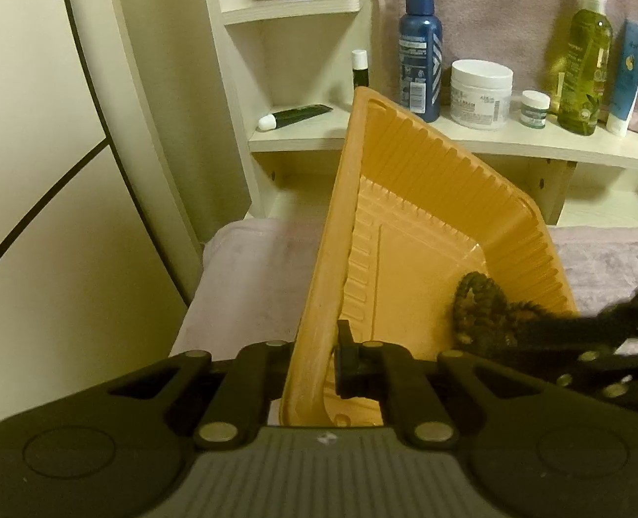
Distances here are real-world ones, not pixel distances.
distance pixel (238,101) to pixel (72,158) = 8.8 inches
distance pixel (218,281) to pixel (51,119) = 10.7 inches
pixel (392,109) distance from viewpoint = 11.2 inches
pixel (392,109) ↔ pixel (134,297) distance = 17.2 inches
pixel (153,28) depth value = 13.6 inches
